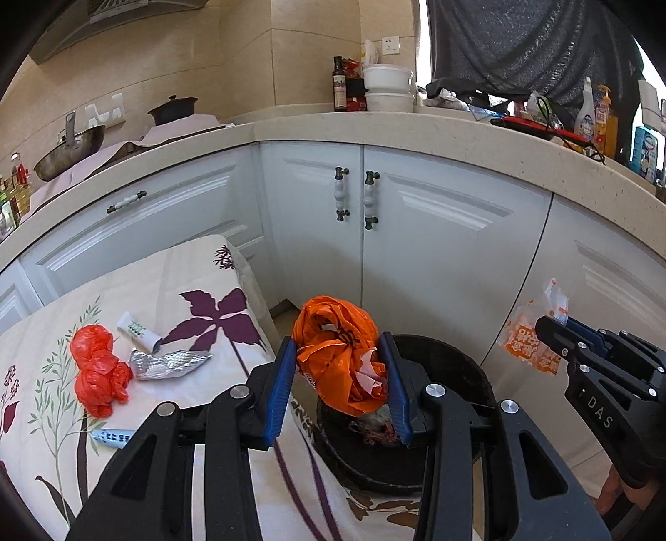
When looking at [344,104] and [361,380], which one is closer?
[361,380]

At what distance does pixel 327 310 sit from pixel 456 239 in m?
0.35

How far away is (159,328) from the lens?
229 mm

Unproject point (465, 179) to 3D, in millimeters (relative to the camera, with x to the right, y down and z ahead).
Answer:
(192, -148, 325)

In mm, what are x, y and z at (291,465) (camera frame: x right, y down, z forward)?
(-29, 119, 130)

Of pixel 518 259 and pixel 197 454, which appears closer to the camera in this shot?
pixel 197 454

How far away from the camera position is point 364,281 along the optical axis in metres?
0.62

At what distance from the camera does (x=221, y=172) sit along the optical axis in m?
0.63

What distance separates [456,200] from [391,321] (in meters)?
0.34

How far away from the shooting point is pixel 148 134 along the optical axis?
54.9 cm

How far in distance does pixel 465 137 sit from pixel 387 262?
1.020 ft

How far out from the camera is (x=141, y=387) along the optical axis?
0.549 feet

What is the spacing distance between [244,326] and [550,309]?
264mm

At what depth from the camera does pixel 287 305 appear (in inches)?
42.01

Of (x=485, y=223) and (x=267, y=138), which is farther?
(x=267, y=138)

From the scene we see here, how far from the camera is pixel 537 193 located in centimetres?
25.1

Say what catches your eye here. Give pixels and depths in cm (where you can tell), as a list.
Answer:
- small blue-white packet (110,437)
- silver foil wrapper (166,364): 17.6 cm
- red crumpled bag (97,370)
- black bin (454,366): 39.7 cm
- white tube (135,330): 20.9 cm
- crumpled orange plastic bag (333,336): 11.0 cm

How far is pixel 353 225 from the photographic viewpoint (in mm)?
554
